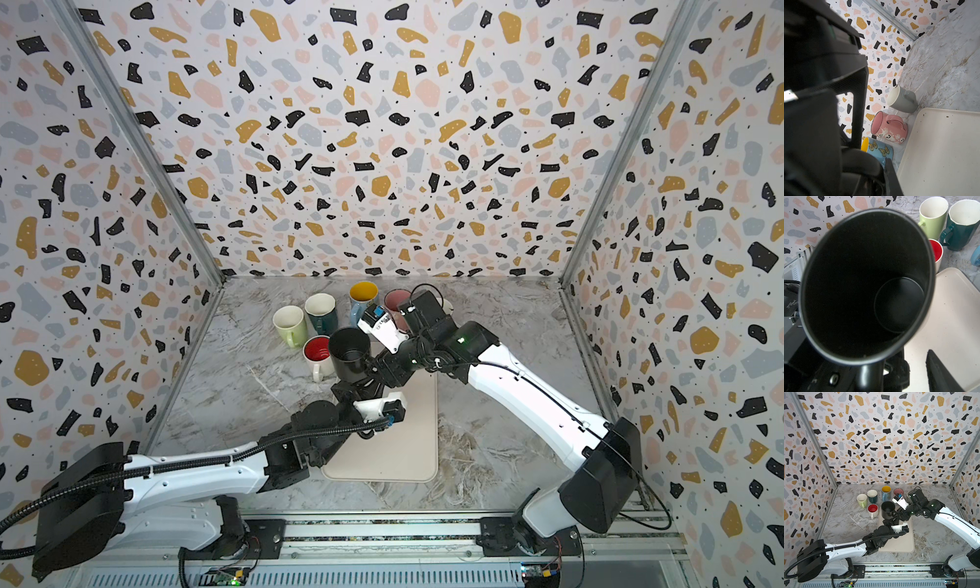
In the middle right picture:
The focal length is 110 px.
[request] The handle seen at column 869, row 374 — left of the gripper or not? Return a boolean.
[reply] True
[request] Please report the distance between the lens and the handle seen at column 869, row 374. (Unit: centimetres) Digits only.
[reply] 6
